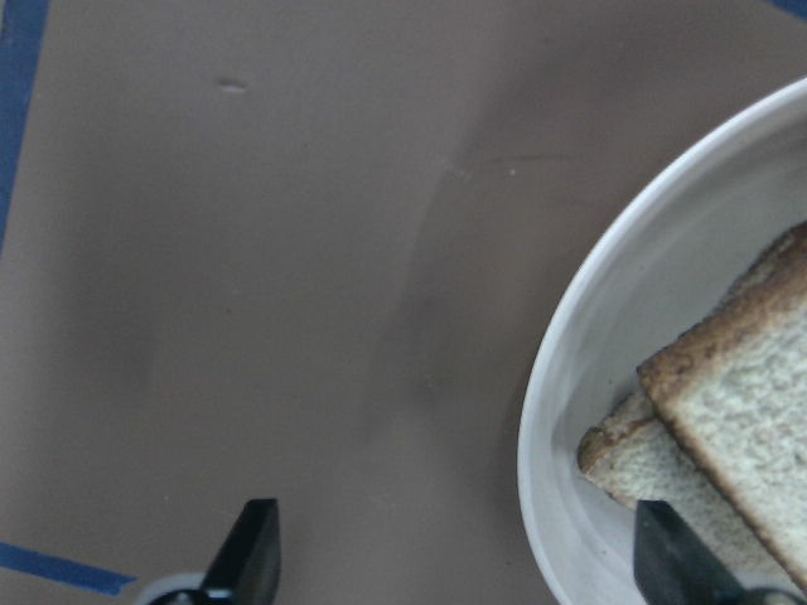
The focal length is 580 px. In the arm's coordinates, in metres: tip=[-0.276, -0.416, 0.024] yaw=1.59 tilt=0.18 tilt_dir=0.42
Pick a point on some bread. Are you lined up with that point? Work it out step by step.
Bread: pixel (726, 387)
Going straight down, the gripper lands at: (441, 466)
Error right in the image ≈ 0.066 m
Error up in the image ≈ 0.039 m
Image right, in the arm's axes = (cos(yaw), sin(yaw)) = (cos(1.59), sin(1.59)) = (-0.019, 1.000)
Image up, in the arm's axes = (-sin(yaw), cos(yaw)) = (-1.000, -0.019)
Move = error right × image right + error up × image up = 0.066 × (-0.019, 1.000) + 0.039 × (-1.000, -0.019) = (-0.040, 0.065) m
Target = tip + move = (-0.276, -0.416) + (-0.040, 0.065) = (-0.316, -0.351) m
Length of the move = √((-0.040)² + 0.065²) = 0.076 m
Lined up (within 0.02 m)? 0.076 ≥ 0.02, so no
